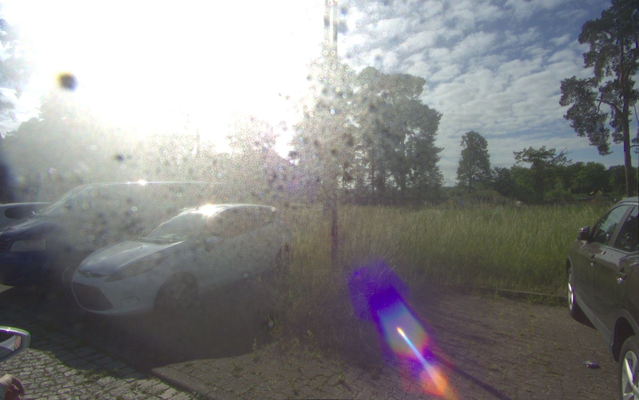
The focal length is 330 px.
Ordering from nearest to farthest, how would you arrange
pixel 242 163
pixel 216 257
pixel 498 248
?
pixel 216 257 < pixel 498 248 < pixel 242 163

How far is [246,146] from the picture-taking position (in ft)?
215

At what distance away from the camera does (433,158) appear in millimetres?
45968

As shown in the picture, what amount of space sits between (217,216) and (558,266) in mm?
5864

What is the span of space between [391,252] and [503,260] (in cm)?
248

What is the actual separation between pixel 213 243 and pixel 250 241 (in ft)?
2.82

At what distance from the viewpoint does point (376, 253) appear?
4.68 m

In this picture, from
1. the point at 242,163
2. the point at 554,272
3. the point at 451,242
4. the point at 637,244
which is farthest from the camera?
the point at 242,163

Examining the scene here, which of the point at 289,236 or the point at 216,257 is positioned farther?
the point at 289,236

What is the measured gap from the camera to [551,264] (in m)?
5.66

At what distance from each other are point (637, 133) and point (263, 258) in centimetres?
4383

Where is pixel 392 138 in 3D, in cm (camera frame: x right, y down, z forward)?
(996, -893, 4502)

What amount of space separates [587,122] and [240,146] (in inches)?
2306

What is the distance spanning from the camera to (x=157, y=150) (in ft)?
203

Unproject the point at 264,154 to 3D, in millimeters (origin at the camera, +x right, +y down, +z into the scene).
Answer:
(-10319, -9299, 61196)

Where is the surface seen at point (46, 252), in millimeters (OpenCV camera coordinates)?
(-4380, 719, 5228)

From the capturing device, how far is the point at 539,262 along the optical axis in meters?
5.78

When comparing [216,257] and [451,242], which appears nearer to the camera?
[216,257]

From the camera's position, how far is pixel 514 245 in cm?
639

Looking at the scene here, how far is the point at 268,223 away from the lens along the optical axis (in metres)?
6.41

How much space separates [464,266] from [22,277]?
756 cm

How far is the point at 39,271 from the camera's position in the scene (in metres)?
5.16

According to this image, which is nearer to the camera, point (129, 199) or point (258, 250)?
point (258, 250)
